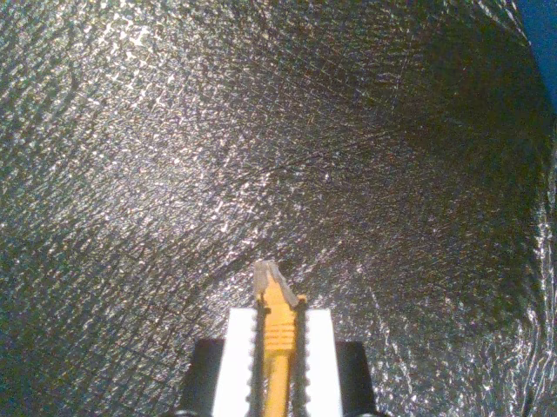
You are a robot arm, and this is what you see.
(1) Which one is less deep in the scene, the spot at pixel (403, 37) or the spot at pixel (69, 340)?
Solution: The spot at pixel (69, 340)
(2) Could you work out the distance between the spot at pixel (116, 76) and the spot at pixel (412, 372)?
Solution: About 25cm
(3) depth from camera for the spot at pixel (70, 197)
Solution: About 30cm
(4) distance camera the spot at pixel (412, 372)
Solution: About 33cm
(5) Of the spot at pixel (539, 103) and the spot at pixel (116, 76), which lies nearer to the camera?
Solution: The spot at pixel (116, 76)
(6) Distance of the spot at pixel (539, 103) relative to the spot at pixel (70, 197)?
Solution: About 32cm
